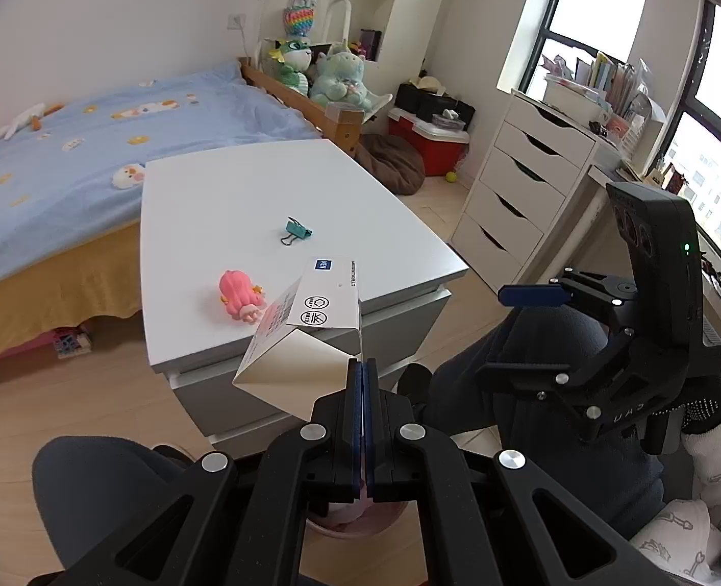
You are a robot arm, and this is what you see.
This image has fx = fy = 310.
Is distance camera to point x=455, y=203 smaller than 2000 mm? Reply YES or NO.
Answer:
YES
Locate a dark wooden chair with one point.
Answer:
I don't see the dark wooden chair anywhere in the frame.
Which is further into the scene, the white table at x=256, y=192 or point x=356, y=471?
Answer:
Probably the white table at x=256, y=192.
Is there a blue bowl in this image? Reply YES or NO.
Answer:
NO
